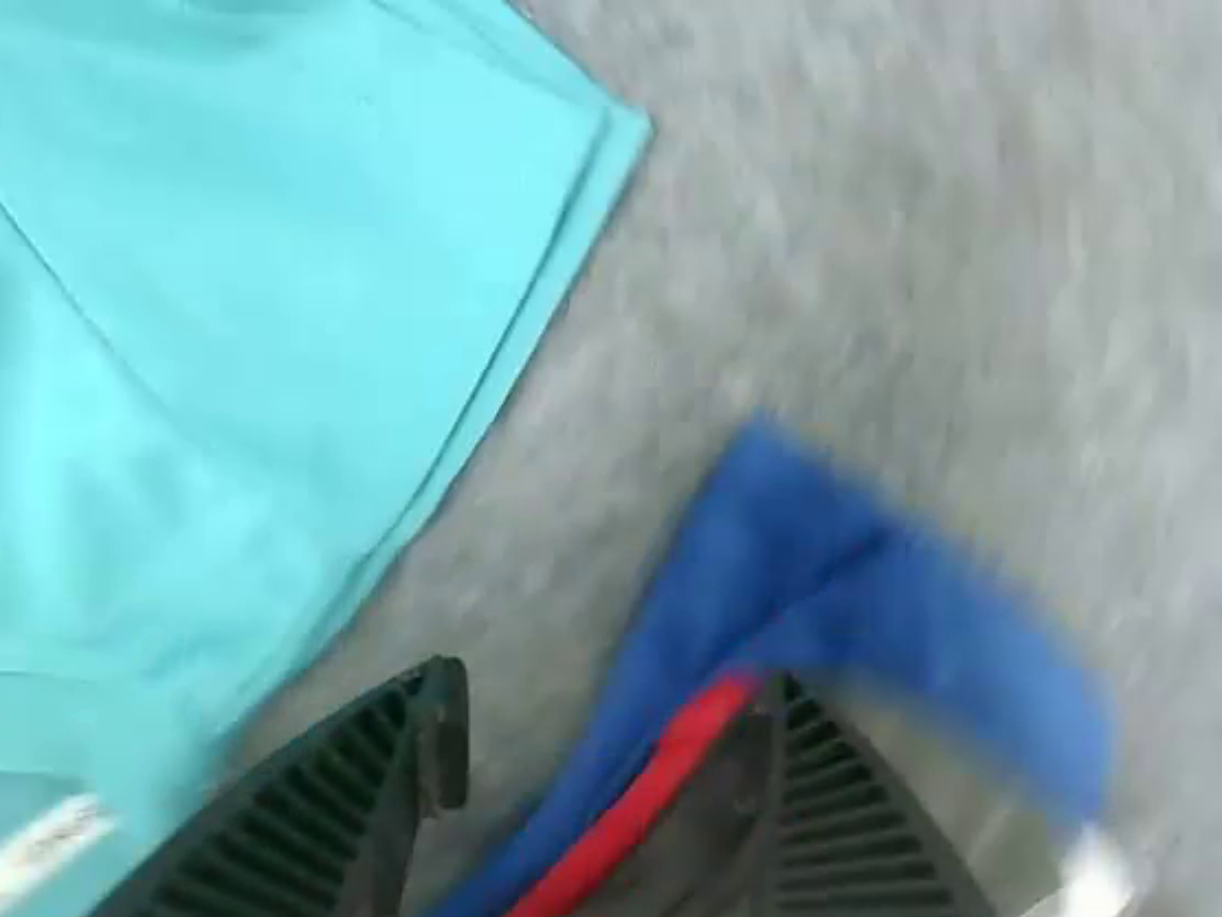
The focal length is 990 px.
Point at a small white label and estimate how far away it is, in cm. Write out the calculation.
Pixel: (75, 823)
Edge pixels: (0, 843), (31, 888)
Size in pixels = √((31 − 0)² + (888 − 843)²) = 55 px
Physical size ≈ 1.3 cm
Distance from the camera = focal length × physical size / size in pixels = 990 × 1.3 / 55 = 23.4 cm
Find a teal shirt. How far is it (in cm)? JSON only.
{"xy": [190, 284], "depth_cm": 20.0}
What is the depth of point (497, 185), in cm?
21.0
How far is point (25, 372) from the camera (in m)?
0.196
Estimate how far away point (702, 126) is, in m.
0.218
